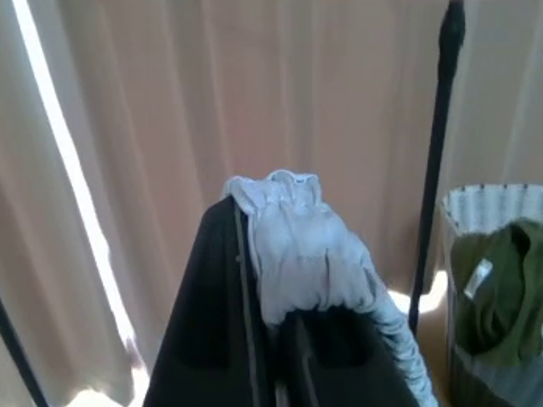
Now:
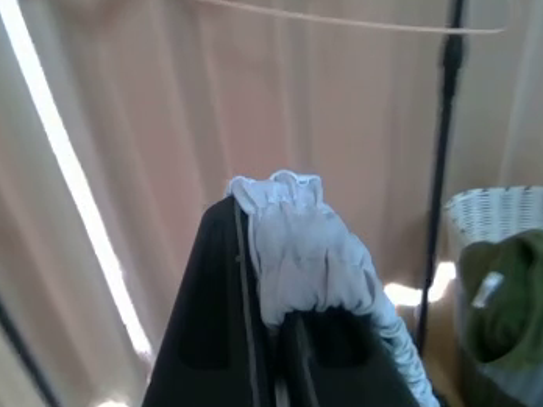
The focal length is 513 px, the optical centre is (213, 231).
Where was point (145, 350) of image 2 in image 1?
[130, 337]
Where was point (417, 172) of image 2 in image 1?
[415, 169]
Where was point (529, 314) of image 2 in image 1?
[521, 304]
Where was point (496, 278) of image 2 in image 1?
[489, 266]
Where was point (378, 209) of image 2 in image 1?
[374, 205]
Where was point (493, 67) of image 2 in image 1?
[495, 66]
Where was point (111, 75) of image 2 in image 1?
[109, 41]
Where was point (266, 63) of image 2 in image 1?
[265, 40]
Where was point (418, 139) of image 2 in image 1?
[417, 134]
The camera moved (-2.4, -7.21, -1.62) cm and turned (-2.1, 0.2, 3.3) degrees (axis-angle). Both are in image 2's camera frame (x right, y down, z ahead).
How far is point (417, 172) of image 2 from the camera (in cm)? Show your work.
Same point in image 1: (415, 169)
Lens distortion: small
Without the rotation = (415, 169) rotated by (2.1, -0.2, -3.3) degrees = (410, 138)
Parallax in y = 138 - 172 = -34 px
Pixels from centre = 138 - 231 = -93 px
Depth = (focal length * move down - pixels from centre * move ahead) / parallax = (513 * (-7.21) - (-93) * (-1.62)) / (-34) = (-3698.73 - 150.66) / (-34) = -3849.39 / (-34) = 113.2 cm
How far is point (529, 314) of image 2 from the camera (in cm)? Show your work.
Same point in image 1: (521, 304)
Lens distortion: small
Without the rotation = (521, 304) rotated by (2.1, -0.2, -3.3) degrees = (521, 267)
Parallax in y = 267 - 314 = -47 px
Pixels from centre = 267 - 231 = 36 px
Depth = (focal length * move down - pixels from centre * move ahead) / parallax = (513 * (-7.21) - 36 * (-1.62)) / (-47) = (-3698.73 - (-58.32)) / (-47) = -3640.41 / (-47) = 77.5 cm
